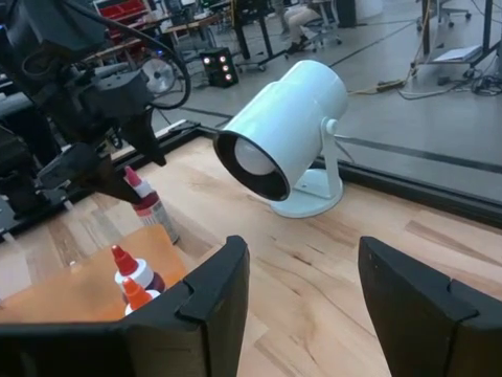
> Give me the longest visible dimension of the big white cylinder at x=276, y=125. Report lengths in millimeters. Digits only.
175
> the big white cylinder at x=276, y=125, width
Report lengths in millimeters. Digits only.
97
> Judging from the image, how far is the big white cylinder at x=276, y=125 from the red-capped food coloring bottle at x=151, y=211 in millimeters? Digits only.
197
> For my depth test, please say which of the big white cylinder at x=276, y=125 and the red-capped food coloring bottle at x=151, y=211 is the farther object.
red-capped food coloring bottle
